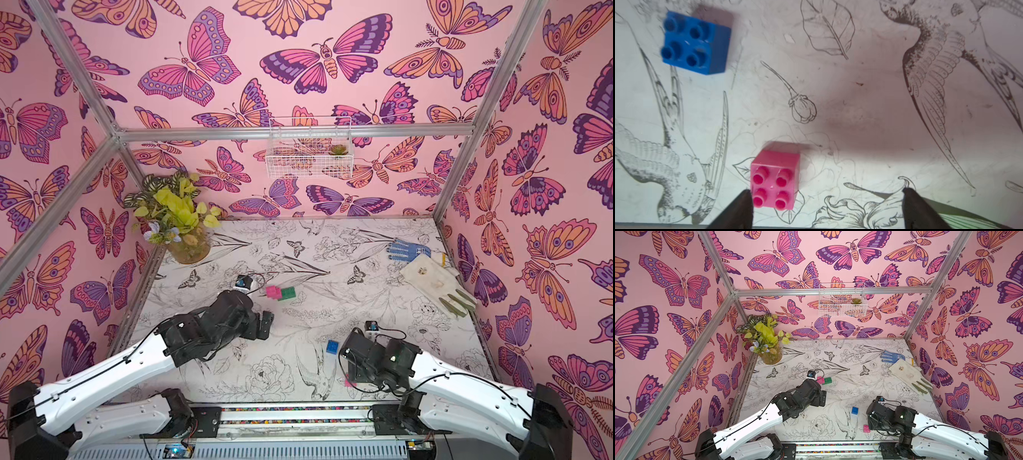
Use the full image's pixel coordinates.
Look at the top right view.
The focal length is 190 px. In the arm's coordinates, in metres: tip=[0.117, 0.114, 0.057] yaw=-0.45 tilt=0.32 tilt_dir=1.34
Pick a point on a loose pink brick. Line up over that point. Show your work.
Loose pink brick: pixel (774, 182)
Going straight down, the gripper lands at: (833, 151)
Error right in the picture ≈ -0.040 m
Error up in the picture ≈ -0.012 m
Picture right, in the arm's axes = (cos(yaw), sin(yaw)) = (cos(-0.45), sin(-0.45)) = (0.900, -0.435)
Picture up, in the arm's axes = (-sin(yaw), cos(yaw)) = (0.435, 0.900)
Move = error right * picture right + error up * picture up = -0.040 * (0.900, -0.435) + (-0.012) * (0.435, 0.900) = (-0.041, 0.007) m
Target = tip + move = (0.117, 0.114) + (-0.041, 0.007) = (0.076, 0.121) m
Distance to move = sqrt((-0.041)^2 + 0.007^2) = 0.042 m
Lined up before the move (within 0.02 m)? 0.042 >= 0.02, so no
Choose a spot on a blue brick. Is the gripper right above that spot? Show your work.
Blue brick: pixel (694, 41)
Going straight down, the gripper lands at: (833, 151)
Error right in the picture ≈ -0.088 m
Error up in the picture ≈ 0.075 m
Picture right, in the arm's axes = (cos(yaw), sin(yaw)) = (cos(-0.45), sin(-0.45)) = (0.900, -0.435)
Picture up, in the arm's axes = (-sin(yaw), cos(yaw)) = (0.435, 0.900)
Move = error right * picture right + error up * picture up = -0.088 * (0.900, -0.435) + 0.075 * (0.435, 0.900) = (-0.047, 0.106) m
Target = tip + move = (0.117, 0.114) + (-0.047, 0.106) = (0.070, 0.220) m
Distance to move = sqrt((-0.047)^2 + 0.106^2) = 0.116 m
Lined up (within 0.02 m)? 0.116 >= 0.02, so no
